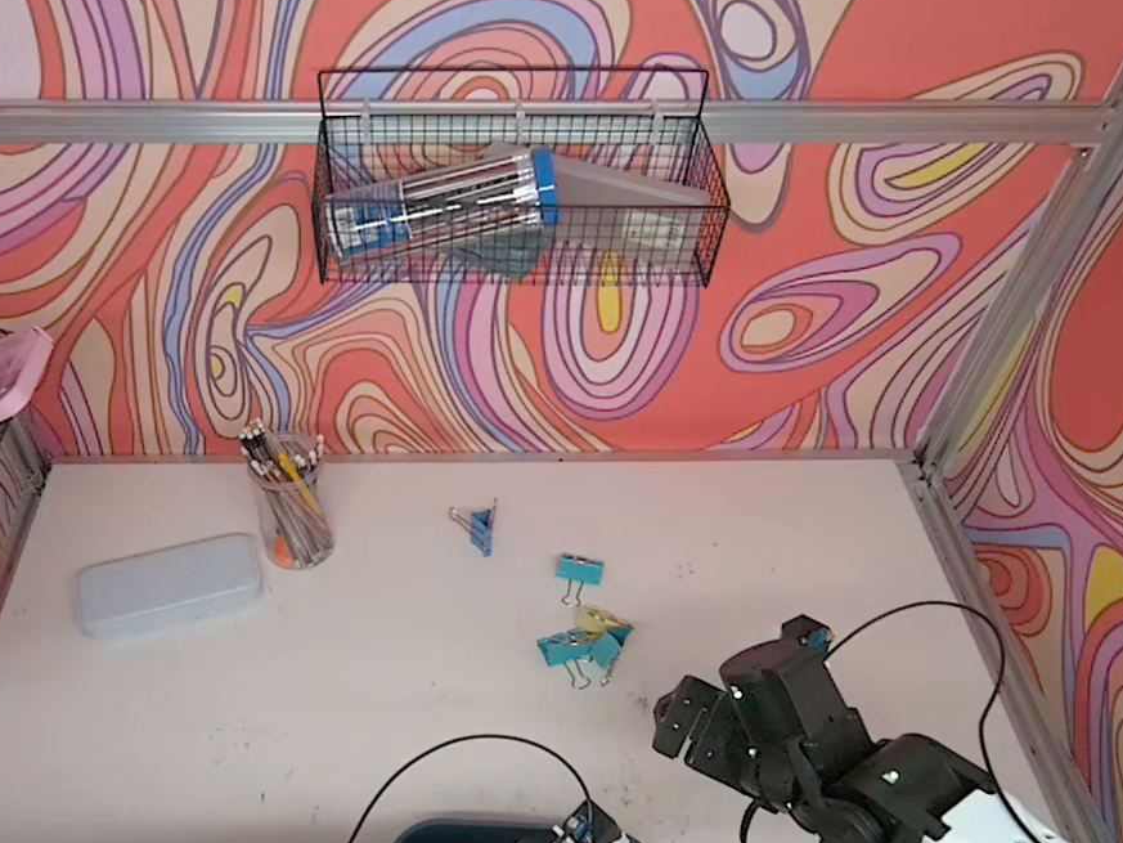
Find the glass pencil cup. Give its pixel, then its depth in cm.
(296, 509), 105.4 cm
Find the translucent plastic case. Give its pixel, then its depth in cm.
(170, 586), 108.6 cm
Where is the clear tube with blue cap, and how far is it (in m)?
(512, 193), 0.794 m
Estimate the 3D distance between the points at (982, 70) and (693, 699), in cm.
67.4
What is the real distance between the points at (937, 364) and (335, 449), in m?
0.77
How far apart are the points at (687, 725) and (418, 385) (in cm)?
59.8
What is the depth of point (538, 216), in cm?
80.3
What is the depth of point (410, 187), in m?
0.82
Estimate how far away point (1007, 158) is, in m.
0.96
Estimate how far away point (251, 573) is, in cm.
108.0
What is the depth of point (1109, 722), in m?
0.95
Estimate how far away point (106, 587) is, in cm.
108.0
